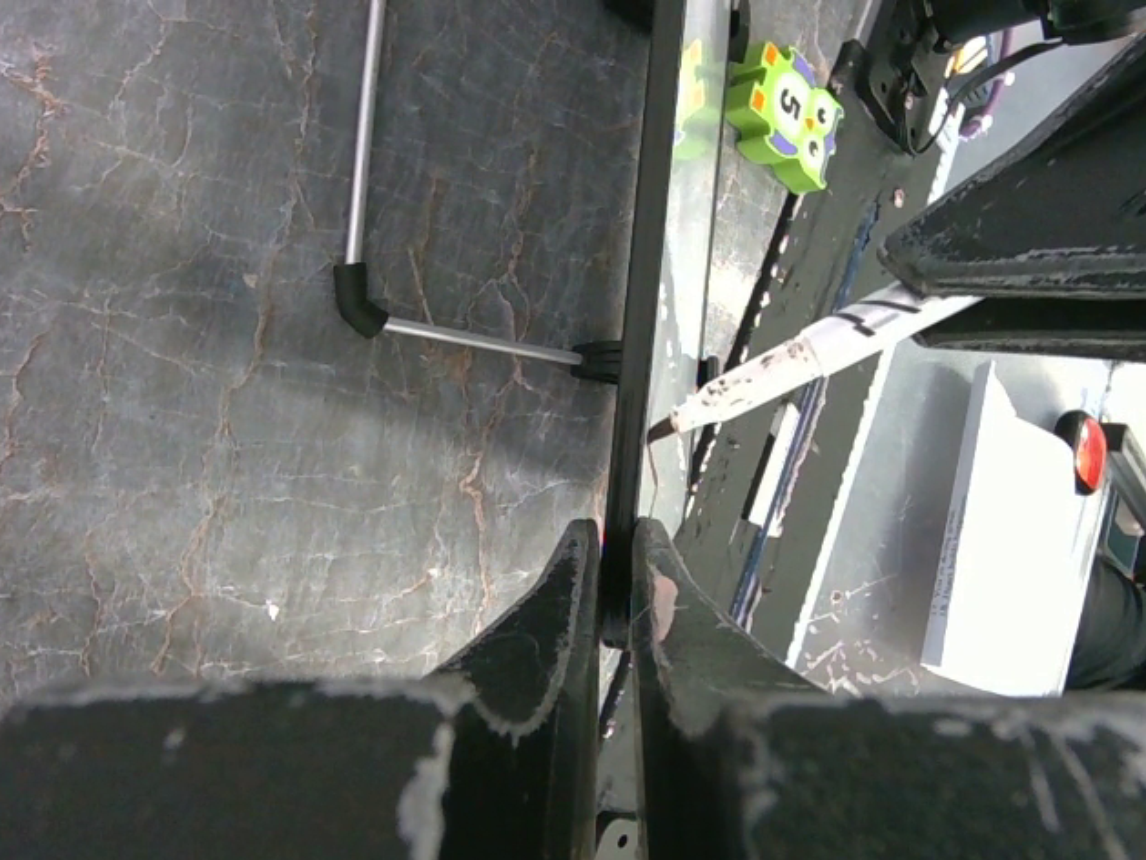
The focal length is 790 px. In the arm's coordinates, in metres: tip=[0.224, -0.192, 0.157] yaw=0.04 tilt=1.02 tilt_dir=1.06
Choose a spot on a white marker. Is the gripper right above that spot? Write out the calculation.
White marker: pixel (890, 314)
Spot straight below the gripper: (330, 473)
Offset right in the image ≈ 0.036 m
Offset up in the image ≈ 0.042 m
Image right, in the arm's axes = (cos(yaw), sin(yaw)) = (cos(0.04), sin(0.04)) = (0.999, 0.040)
Image up, in the arm's axes = (-sin(yaw), cos(yaw)) = (-0.040, 0.999)
Move = offset right * image right + offset up * image up = 0.036 * (0.999, 0.040) + 0.042 * (-0.040, 0.999) = (0.034, 0.043) m
New position = tip + move = (0.224, -0.192) + (0.034, 0.043) = (0.258, -0.149) m
Length of the move = sqrt(0.034^2 + 0.043^2) = 0.055 m
Lined up (within 0.02 m)? 0.055 >= 0.02, so no
